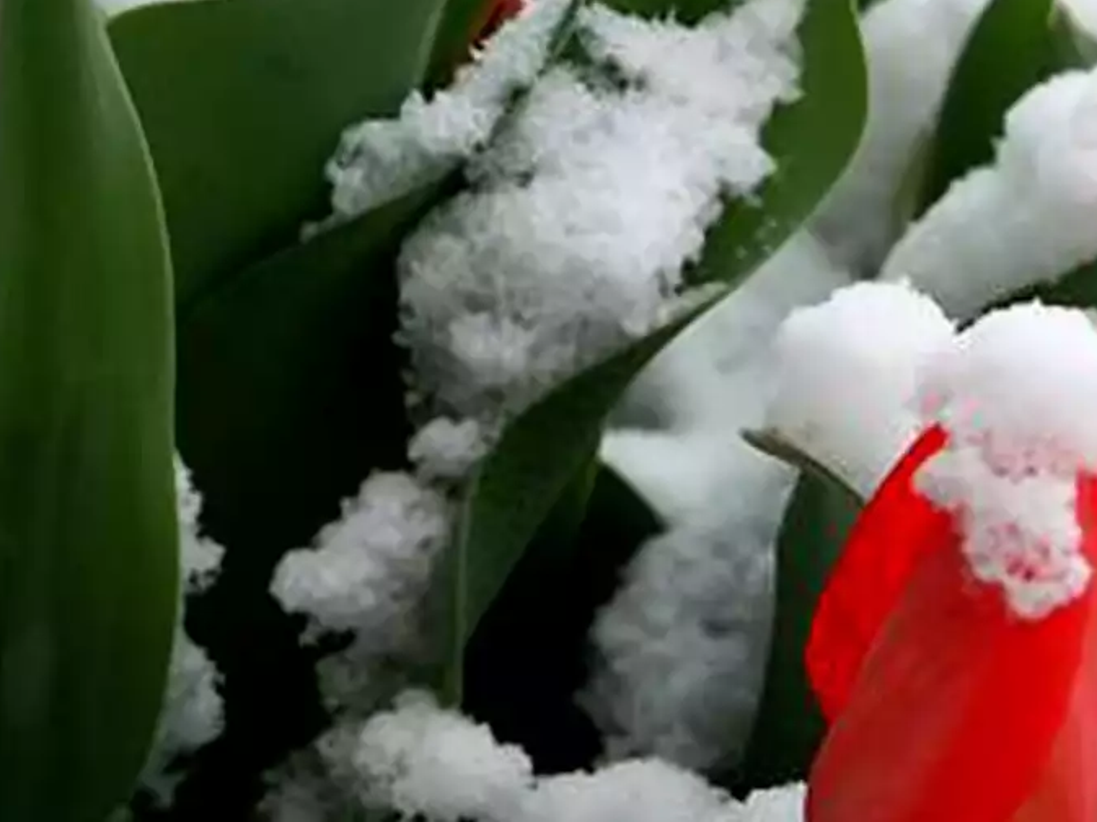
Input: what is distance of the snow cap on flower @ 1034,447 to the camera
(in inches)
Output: 21in
